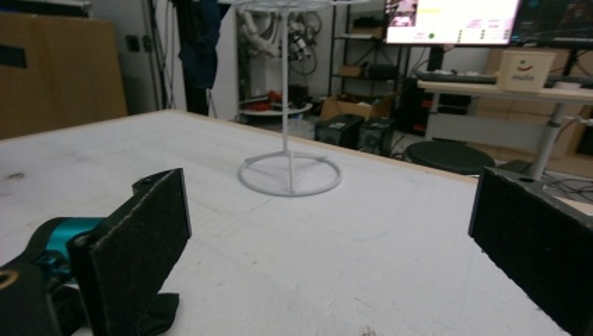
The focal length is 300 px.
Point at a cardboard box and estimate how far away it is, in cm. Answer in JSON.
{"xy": [365, 107], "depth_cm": 258.0}
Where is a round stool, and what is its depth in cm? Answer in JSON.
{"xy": [445, 156], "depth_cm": 112.4}
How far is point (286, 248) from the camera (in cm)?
27.1
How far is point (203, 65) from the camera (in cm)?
31.0
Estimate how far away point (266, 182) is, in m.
0.387
